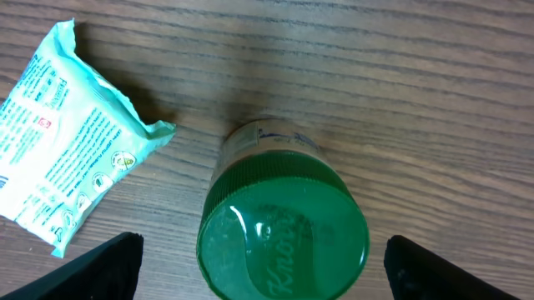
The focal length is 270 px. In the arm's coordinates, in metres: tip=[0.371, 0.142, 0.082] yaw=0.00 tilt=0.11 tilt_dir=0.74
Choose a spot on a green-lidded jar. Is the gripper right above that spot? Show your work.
Green-lidded jar: at (282, 242)
Where the gripper would land: (263, 242)
Gap right in the image ~ 0.007 m
Gap up in the image ~ 0.000 m
Image right, in the arm's axes = (cos(yaw), sin(yaw)) = (cos(0.00), sin(0.00)) = (1.000, 0.000)
Image up, in the arm's axes = (-sin(yaw), cos(yaw)) = (0.000, 1.000)
Move = gap right * image right + gap up * image up = 0.007 * (1.000, 0.000) + 0.000 * (0.000, 1.000) = (0.007, 0.000) m
Target = tip + move = (0.371, 0.142) + (0.007, 0.000) = (0.378, 0.142) m
Length of the move = sqrt(0.007**2 + 0.000**2) = 0.007 m
Lined up (within 0.02 m)? 0.007 < 0.02, so yes
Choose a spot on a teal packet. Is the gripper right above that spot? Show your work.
Teal packet: at (77, 137)
Where the gripper would land: (263, 242)
Gap right in the image ~ -0.094 m
Gap up in the image ~ 0.022 m
Image right, in the arm's axes = (cos(yaw), sin(yaw)) = (cos(0.00), sin(0.00)) = (1.000, 0.000)
Image up, in the arm's axes = (-sin(yaw), cos(yaw)) = (0.000, 1.000)
Move = gap right * image right + gap up * image up = -0.094 * (1.000, 0.000) + 0.022 * (0.000, 1.000) = (-0.094, 0.022) m
Target = tip + move = (0.371, 0.142) + (-0.094, 0.022) = (0.277, 0.164) m
Length of the move = sqrt((-0.094)**2 + 0.022**2) = 0.097 m
Lined up (within 0.02 m)? 0.097 >= 0.02, so no
